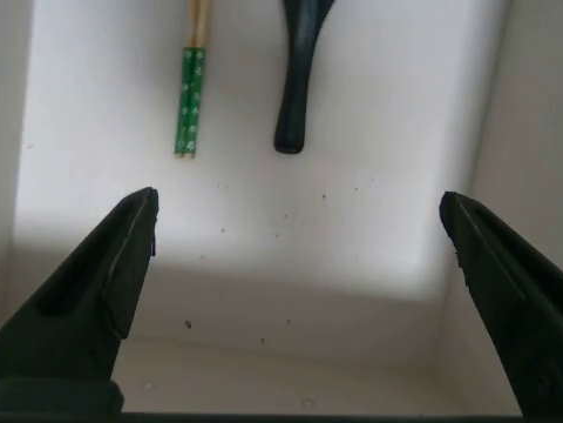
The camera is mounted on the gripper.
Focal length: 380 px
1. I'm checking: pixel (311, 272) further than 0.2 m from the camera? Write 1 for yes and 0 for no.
1
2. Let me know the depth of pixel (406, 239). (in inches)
11.6 in
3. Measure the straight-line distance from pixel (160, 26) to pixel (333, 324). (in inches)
9.9 in
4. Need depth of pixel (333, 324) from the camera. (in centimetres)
29.8 cm
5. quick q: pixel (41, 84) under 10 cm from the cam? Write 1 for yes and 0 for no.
0
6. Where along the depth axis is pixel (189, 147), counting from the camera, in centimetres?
27.0 cm
